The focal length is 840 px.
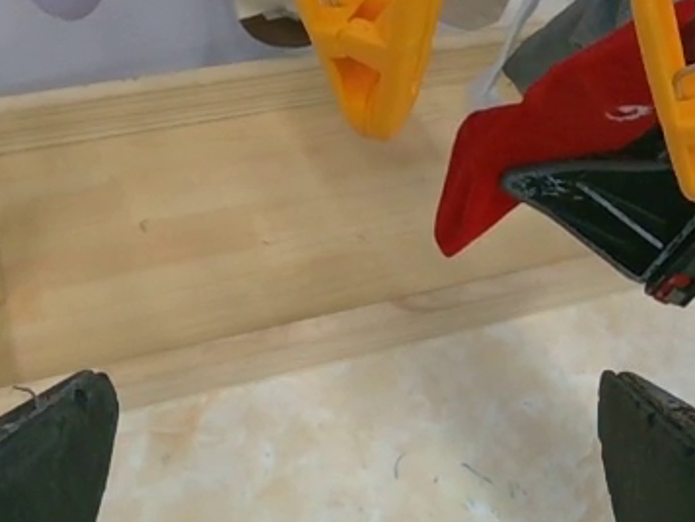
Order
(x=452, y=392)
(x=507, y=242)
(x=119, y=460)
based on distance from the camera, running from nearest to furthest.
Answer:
(x=119, y=460) → (x=452, y=392) → (x=507, y=242)

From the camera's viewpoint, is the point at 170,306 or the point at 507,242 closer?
the point at 170,306

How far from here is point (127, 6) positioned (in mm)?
637

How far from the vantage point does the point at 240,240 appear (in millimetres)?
632

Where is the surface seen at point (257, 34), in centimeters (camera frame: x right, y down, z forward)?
(-7.1, -17.9, 67.1)

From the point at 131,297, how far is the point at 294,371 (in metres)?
0.127

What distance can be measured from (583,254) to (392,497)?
0.253 metres

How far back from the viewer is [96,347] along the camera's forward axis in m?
0.576

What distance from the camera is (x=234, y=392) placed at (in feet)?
1.900

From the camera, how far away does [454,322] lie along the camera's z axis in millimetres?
606

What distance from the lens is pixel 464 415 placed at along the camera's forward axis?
594mm

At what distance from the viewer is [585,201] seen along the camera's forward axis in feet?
1.244

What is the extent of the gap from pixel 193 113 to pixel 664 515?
0.595m

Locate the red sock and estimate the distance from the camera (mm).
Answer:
(548, 129), 374 mm

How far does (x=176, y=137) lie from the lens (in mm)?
669

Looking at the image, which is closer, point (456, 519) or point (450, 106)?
point (456, 519)

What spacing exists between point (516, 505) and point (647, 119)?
311 millimetres

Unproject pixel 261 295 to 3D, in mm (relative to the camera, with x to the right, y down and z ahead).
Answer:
(-62, 25, 613)
